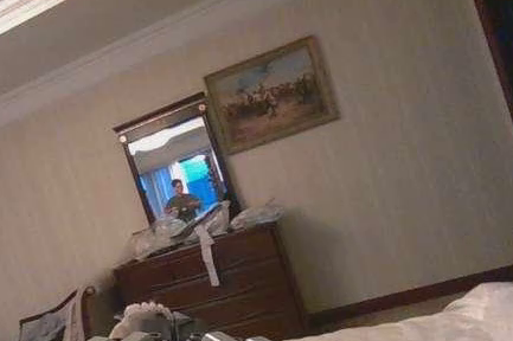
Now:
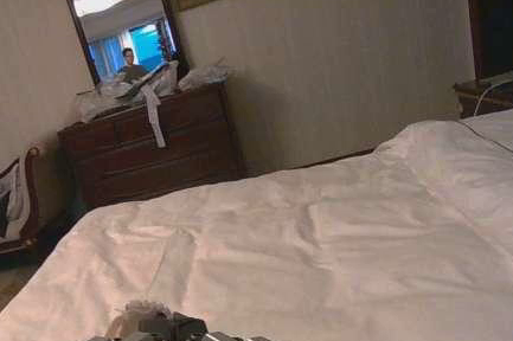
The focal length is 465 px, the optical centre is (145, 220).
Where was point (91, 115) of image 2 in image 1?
[146, 253]
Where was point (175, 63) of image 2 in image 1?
[227, 203]
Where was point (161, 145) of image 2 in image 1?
[216, 283]
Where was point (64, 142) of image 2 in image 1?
[119, 279]
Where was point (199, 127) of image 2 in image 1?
[253, 265]
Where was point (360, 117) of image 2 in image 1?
[420, 252]
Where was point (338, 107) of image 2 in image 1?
[395, 241]
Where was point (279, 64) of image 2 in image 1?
[329, 201]
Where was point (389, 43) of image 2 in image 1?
[441, 179]
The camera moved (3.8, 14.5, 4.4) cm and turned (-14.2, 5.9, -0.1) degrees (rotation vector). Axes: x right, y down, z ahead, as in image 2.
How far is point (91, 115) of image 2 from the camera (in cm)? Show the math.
In image 1: (146, 253)
Lens distortion: small
With the camera's turn undone = (146, 253) rotated by (14.2, -5.9, 0.1) degrees = (97, 137)
Shift in y = 137 − 115 = 22 px
Pixels from centre = 137 − 220 = -83 px
Depth = (focal length × move down − pixels from centre × move ahead) ÷ shift = (465 × 14.5 − (-83) × 4.4) ÷ 22 = (6742.5 − (-365.2)) ÷ 22 = 7107.7 ÷ 22 = 323.1 cm
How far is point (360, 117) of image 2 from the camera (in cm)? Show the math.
In image 1: (420, 252)
Lens distortion: small
With the camera's turn undone = (420, 252) rotated by (14.2, -5.9, 0.1) degrees = (362, 138)
Shift in y = 138 − 117 = 21 px
Pixels from centre = 138 − 220 = -82 px
Depth = (focal length × move down − pixels from centre × move ahead) ÷ shift = (465 × 14.5 − (-82) × 4.4) ÷ 21 = (6742.5 − (-360.8)) ÷ 21 = 7103.3 ÷ 21 = 338.3 cm
